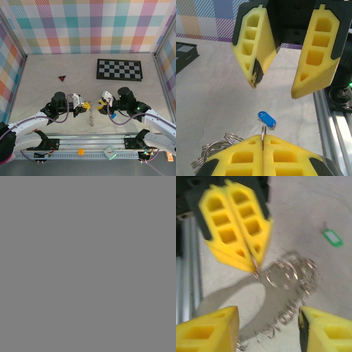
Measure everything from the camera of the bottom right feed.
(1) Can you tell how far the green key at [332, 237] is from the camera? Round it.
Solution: 0.35 m
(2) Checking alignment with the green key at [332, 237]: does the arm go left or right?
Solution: Right
